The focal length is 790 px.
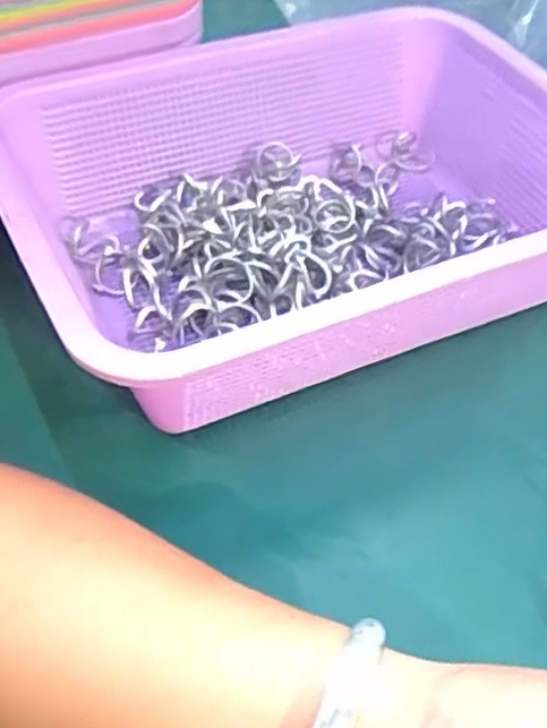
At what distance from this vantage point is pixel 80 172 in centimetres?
45.3

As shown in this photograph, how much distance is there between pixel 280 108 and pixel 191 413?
8.85 inches

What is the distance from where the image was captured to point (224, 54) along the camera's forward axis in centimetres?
45.5

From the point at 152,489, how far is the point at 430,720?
178mm

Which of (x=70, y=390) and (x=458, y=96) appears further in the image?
(x=458, y=96)

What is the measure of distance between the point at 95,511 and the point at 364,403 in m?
0.153

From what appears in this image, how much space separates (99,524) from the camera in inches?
10.81

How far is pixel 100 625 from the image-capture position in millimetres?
241

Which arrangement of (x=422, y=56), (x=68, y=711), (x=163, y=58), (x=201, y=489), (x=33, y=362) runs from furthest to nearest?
1. (x=422, y=56)
2. (x=163, y=58)
3. (x=33, y=362)
4. (x=201, y=489)
5. (x=68, y=711)

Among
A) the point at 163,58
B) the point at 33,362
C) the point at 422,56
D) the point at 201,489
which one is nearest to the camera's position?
the point at 201,489

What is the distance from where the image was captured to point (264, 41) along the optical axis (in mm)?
465

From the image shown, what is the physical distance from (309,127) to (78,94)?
0.148 m

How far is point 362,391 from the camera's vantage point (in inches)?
15.40

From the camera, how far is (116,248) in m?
0.437

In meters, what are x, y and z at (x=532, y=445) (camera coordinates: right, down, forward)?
(0.125, 0.040, 0.375)

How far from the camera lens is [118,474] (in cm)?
36.2

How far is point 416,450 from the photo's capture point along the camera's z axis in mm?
367

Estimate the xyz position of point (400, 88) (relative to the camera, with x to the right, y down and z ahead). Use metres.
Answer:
(0.082, -0.175, 0.518)

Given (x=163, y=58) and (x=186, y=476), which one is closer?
(x=186, y=476)

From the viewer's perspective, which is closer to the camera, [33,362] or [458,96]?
[33,362]

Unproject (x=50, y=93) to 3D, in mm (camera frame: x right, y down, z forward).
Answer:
(-115, -138, 423)

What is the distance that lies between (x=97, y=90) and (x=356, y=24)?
0.161m

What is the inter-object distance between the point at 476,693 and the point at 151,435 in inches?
7.92
